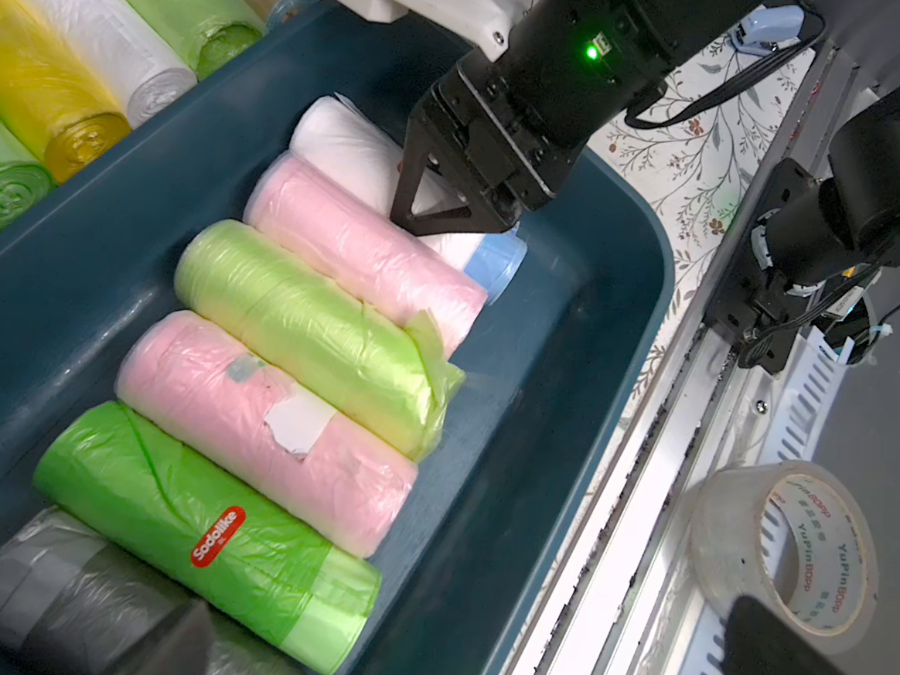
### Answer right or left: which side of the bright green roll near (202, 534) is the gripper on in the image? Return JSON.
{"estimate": "right"}

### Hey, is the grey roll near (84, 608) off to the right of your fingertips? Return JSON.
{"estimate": false}

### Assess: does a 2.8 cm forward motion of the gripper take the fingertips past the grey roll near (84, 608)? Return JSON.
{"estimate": false}

